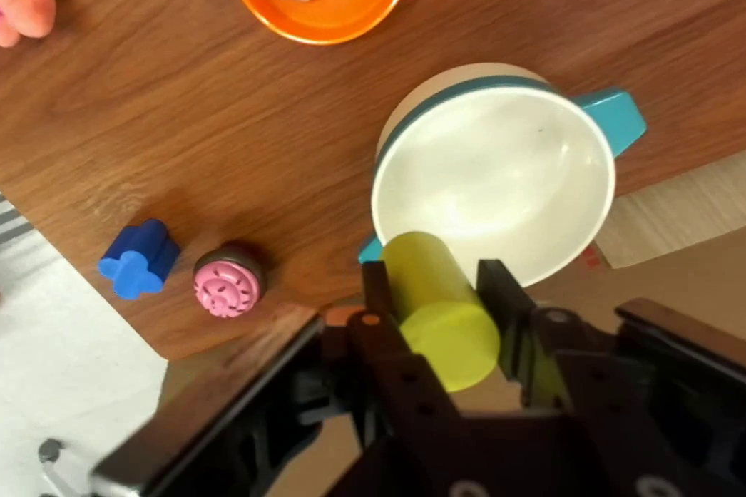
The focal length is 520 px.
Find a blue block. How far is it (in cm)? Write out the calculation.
Position in the image: (141, 255)
Opposite edges: (116, 294), (165, 227)
Size in pixels = sqrt((165 - 116)^2 + (294 - 227)^2) = 83 px
True size: about 5.5 cm
Distance = focal length * true size / size in pixels = 520 * 5.5 / 83 = 34.5 cm
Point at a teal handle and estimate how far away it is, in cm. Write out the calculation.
Position in the image: (607, 105)
Opposite edges: (597, 92), (633, 142)
Size in pixels = sqrt((633 - 597)^2 + (142 - 92)^2) = 62 px
True size: about 3.2 cm
Distance = focal length * true size / size in pixels = 520 * 3.2 / 62 = 26.8 cm
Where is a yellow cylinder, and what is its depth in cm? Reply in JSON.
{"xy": [448, 328], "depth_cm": 13.0}
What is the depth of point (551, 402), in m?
0.09
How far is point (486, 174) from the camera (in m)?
0.33
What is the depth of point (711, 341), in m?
0.11
